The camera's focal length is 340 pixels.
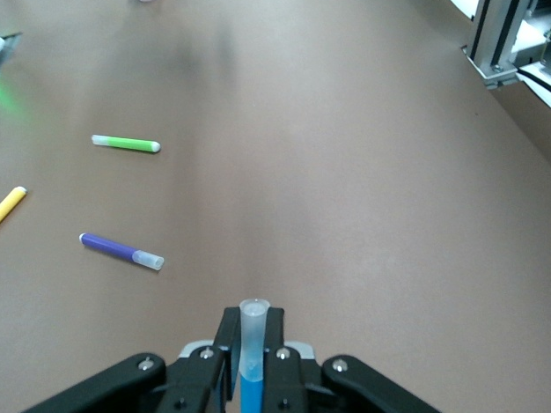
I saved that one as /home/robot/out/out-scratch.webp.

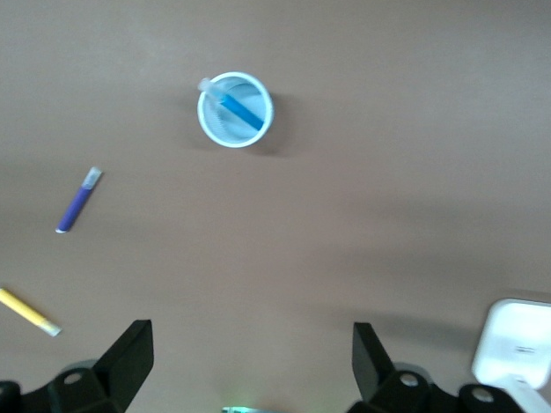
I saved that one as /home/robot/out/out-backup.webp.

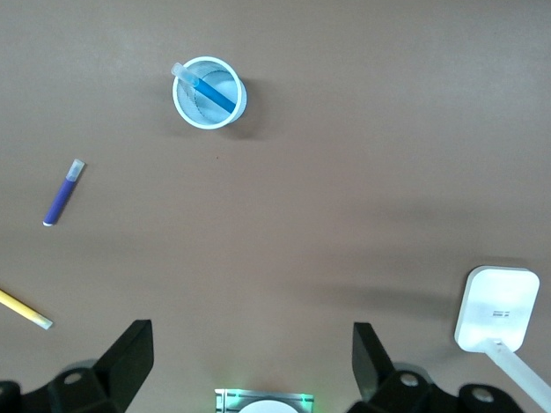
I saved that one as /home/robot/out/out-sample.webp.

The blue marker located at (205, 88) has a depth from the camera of 46.0 cm.
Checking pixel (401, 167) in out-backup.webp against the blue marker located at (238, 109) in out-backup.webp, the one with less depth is the blue marker located at (238, 109) in out-backup.webp.
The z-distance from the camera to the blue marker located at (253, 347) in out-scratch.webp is 15.5 cm.
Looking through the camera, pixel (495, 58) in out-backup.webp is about 47.3 cm away.
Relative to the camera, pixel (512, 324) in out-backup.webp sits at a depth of 56.1 cm.
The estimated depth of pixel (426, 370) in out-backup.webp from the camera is 61.1 cm.
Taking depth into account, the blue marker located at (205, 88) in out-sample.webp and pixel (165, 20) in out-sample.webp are 14.7 cm apart.
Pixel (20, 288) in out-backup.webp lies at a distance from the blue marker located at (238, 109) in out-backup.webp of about 52.5 cm.
